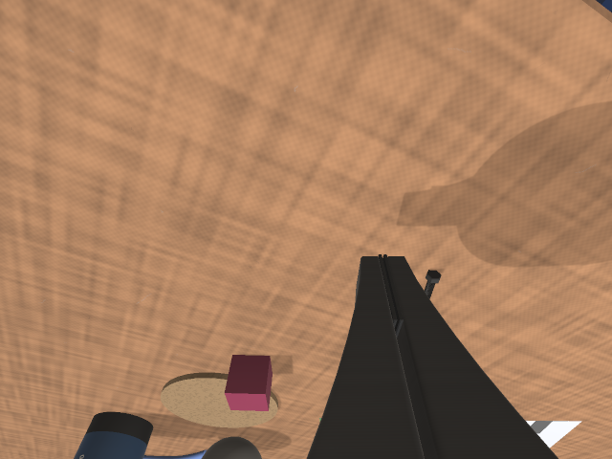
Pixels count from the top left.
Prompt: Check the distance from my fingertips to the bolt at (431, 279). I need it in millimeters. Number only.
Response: 52

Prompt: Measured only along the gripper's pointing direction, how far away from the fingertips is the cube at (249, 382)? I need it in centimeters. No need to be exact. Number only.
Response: 1

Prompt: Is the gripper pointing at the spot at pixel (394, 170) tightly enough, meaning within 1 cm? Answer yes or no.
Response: No.

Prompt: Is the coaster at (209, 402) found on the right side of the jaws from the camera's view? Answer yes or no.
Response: No.

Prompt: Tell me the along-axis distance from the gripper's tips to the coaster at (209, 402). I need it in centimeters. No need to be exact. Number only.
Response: 2

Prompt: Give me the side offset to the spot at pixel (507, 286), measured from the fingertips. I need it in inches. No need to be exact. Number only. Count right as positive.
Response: 3

